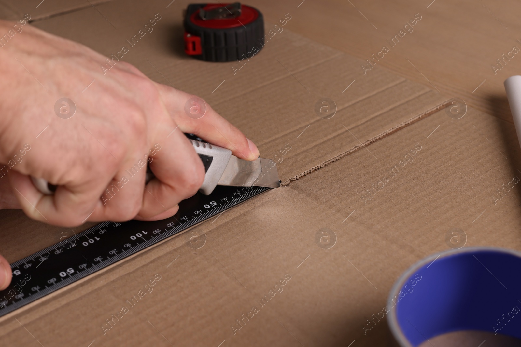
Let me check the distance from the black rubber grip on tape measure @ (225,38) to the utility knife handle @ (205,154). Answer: It's about 19.1 centimetres.
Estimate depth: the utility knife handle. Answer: 37.4 centimetres or so.
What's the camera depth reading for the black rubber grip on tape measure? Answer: Depth: 53.7 centimetres.
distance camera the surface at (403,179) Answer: Somewhere near 40.8 centimetres.
